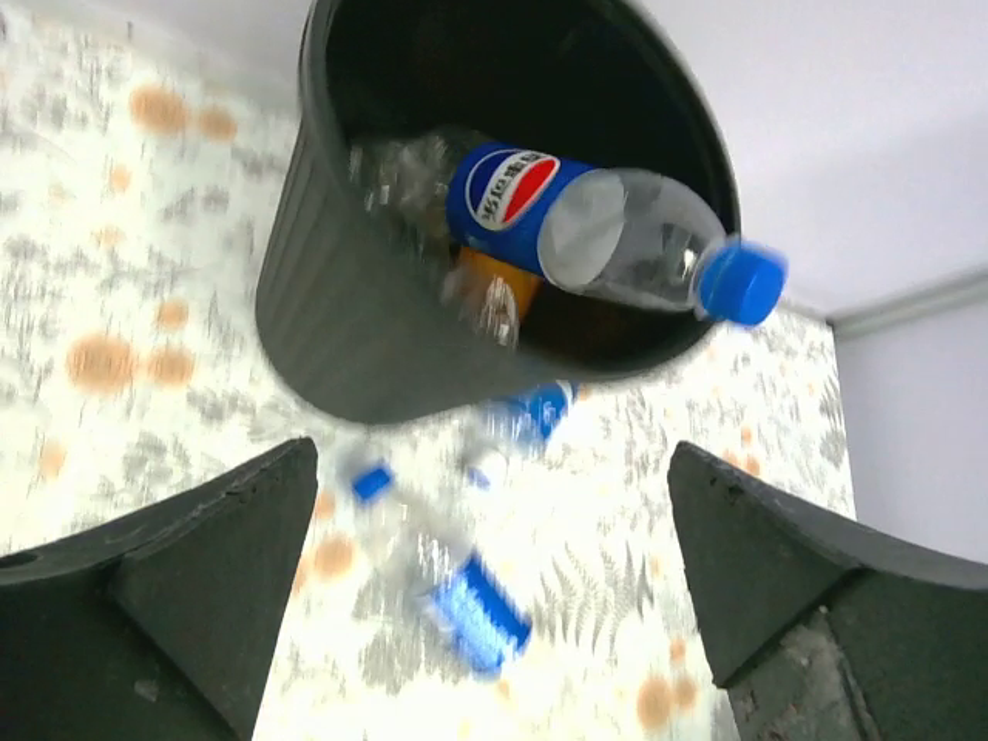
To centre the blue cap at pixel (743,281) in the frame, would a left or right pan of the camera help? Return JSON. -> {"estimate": "right"}
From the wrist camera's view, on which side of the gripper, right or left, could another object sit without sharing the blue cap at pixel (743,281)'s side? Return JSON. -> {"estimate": "left"}
